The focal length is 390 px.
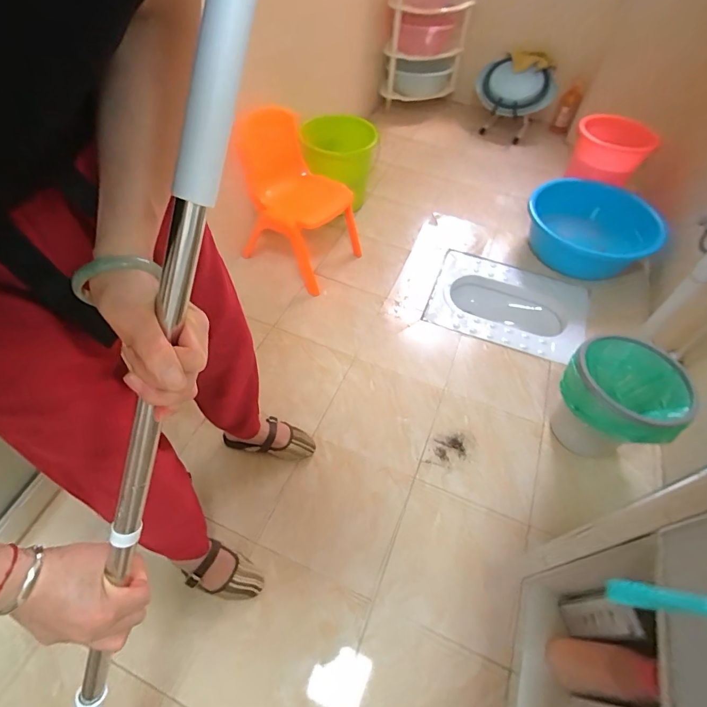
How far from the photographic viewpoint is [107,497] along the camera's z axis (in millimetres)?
587

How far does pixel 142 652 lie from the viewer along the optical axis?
0.78 m

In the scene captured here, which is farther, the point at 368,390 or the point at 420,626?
the point at 368,390

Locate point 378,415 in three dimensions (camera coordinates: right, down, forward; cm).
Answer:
(7.3, 18.0, 114.3)

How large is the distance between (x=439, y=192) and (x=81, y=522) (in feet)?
6.46

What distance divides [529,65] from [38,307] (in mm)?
2447

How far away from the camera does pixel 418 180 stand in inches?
80.97

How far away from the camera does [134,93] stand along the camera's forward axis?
0.984ft

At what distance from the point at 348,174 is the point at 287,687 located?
5.367 ft

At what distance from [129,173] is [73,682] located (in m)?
0.97

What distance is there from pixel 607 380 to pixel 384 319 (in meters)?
0.70

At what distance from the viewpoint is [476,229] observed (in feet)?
5.90

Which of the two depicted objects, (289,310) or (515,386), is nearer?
(515,386)

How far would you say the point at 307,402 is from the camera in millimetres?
1166

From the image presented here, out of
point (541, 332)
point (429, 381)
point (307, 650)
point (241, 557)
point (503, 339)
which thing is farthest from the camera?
point (541, 332)

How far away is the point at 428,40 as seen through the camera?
1921 millimetres

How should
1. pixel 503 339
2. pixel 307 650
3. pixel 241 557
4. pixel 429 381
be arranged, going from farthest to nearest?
1. pixel 503 339
2. pixel 429 381
3. pixel 241 557
4. pixel 307 650

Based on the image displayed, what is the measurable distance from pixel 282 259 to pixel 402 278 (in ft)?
1.53

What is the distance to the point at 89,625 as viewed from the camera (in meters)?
0.35

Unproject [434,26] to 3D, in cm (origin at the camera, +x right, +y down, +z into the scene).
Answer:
(39.6, -158.9, 188.7)

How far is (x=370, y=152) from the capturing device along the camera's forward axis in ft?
5.33

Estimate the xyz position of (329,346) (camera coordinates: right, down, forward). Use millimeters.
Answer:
(-80, -22, 1297)

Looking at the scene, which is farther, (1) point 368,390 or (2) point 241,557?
(1) point 368,390
